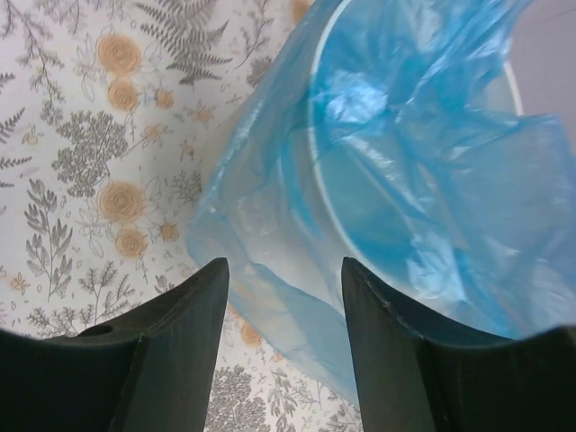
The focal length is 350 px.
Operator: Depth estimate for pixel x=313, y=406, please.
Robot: 46.1 centimeters.
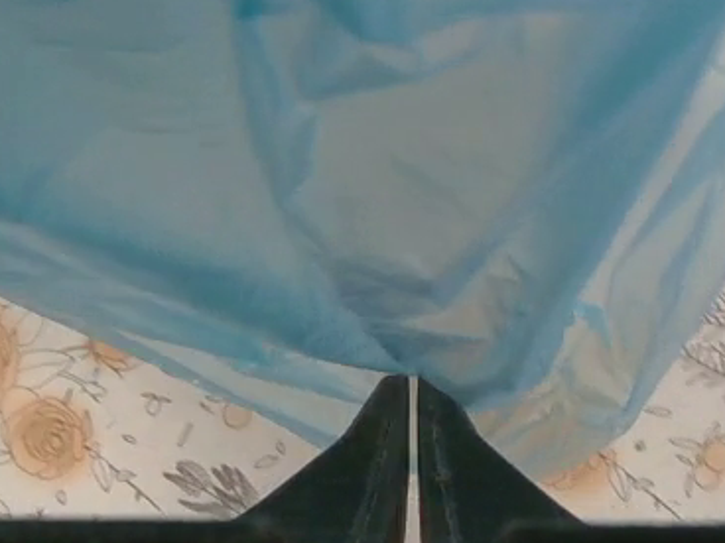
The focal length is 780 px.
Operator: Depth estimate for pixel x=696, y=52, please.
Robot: 23.9 centimeters.
